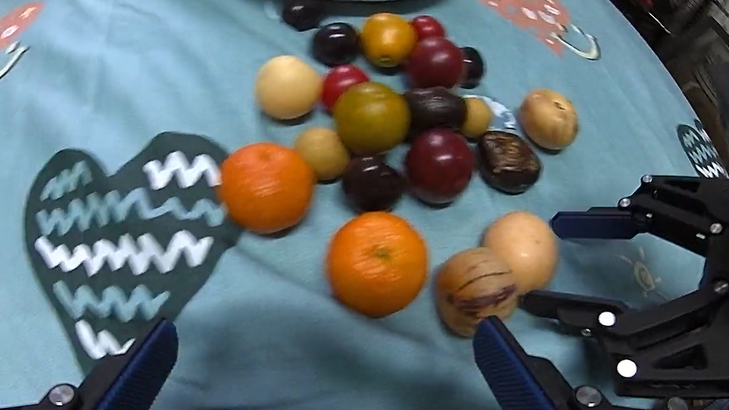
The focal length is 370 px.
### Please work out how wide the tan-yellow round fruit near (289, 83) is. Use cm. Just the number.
3.7

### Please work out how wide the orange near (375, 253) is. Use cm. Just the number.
4.3

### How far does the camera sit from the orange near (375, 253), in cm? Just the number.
14.6

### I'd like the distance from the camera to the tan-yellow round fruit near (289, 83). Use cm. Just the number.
18.9

